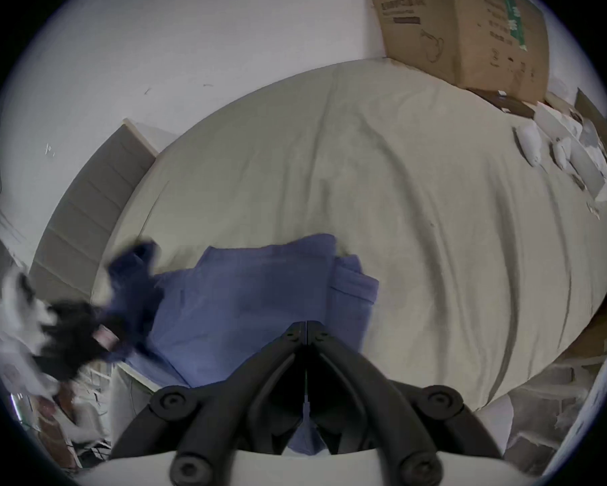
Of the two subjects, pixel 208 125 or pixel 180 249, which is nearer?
pixel 180 249

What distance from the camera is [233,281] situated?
19.0 cm

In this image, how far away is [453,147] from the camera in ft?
0.631

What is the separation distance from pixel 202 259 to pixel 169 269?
95mm

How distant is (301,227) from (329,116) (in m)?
0.262

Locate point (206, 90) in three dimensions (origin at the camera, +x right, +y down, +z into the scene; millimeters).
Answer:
(-521, -820, 720)

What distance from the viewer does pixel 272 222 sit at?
22.3cm

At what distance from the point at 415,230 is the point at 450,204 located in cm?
5.5

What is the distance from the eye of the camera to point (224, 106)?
0.819 meters

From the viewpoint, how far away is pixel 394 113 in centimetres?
26.8

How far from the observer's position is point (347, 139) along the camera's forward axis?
0.261m

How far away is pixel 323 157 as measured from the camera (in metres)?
0.254

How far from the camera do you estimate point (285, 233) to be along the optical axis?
20.8 cm

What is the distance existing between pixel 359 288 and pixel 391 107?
13.81 inches

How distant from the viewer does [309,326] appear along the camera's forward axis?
0.097m

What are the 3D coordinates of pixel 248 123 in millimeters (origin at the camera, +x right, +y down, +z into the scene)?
(-155, -336, 455)

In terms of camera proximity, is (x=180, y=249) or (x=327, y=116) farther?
(x=327, y=116)

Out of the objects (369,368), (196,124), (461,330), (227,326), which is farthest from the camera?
(196,124)

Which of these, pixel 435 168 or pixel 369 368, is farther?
pixel 435 168

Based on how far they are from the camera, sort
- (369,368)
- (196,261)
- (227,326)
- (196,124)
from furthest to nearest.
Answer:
(196,124)
(196,261)
(227,326)
(369,368)

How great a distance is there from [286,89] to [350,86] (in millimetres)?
290

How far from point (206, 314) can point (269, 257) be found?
0.093m

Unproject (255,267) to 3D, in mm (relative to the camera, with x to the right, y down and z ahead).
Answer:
(-50, 25, 192)
